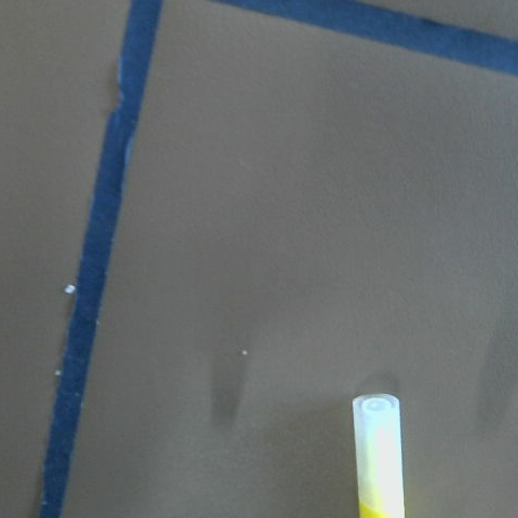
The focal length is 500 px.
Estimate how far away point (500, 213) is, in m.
0.158
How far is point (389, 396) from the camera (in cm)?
16.9
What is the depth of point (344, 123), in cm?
15.5
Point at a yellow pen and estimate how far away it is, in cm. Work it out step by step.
Pixel: (380, 458)
Edges: (355, 457), (402, 455)
Span in pixels = √((402 − 355)² + (457 − 455)²) = 47 px
Actual span ≈ 1.6 cm
Depth = focal length × actual span / span in pixels = 500 × 1.6 / 47 = 17.0 cm
